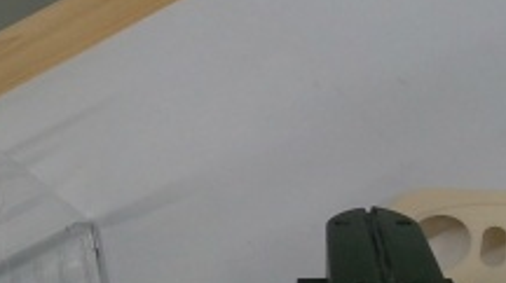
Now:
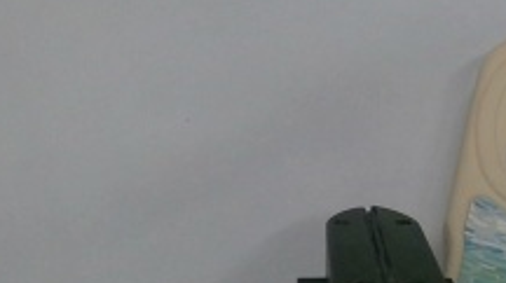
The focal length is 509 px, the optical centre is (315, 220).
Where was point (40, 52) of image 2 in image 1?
[266, 256]
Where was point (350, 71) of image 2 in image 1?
out of view
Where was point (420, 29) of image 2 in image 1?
out of view
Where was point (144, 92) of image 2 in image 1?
out of view
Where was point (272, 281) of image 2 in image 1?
out of view
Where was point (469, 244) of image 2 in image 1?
out of view
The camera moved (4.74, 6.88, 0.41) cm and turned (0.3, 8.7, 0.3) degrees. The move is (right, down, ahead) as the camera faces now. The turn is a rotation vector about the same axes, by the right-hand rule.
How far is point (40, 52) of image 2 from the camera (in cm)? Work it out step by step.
In image 1: (266, 256)
Lens distortion: small
Without the rotation = (266, 256) rotated by (-0.3, -8.7, -0.3) degrees = (186, 260)
Parallax in y = 260 - 52 = 208 px
Pixels from centre = 260 - 220 = 40 px
Depth = (focal length * move down - pixels from centre * move ahead) / parallax = (509 * 6.88 - 40 * 0.41) / 208 = (3501.92 - 16.4) / 208 = 3485.52 / 208 = 16.8 cm
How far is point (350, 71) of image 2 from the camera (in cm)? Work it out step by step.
In image 1: out of view, so can't triangulate
Depth by eye ~ 14.5 cm
